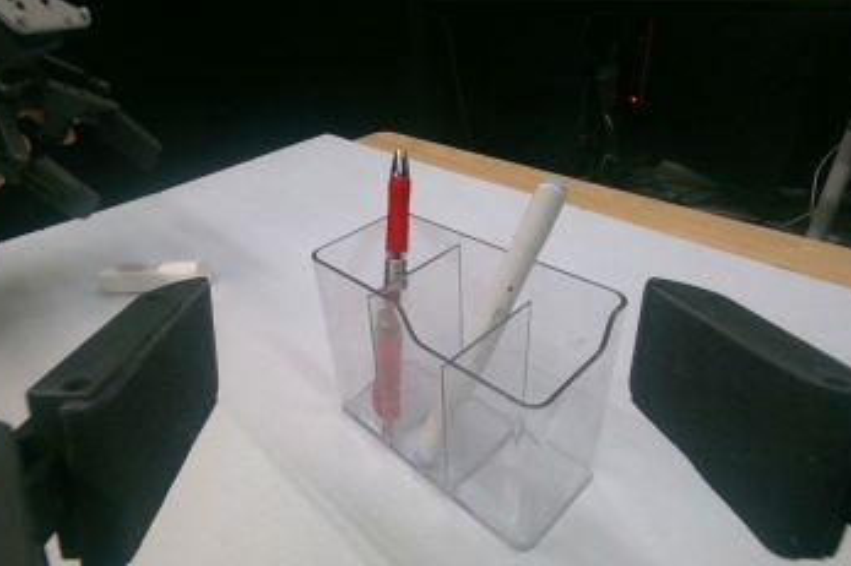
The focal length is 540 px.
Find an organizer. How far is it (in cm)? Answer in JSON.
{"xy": [503, 449], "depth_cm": 19.7}
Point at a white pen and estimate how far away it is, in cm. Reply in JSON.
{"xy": [550, 194], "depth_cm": 21.2}
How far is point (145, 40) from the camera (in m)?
1.00
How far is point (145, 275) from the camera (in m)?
0.42
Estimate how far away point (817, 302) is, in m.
0.34
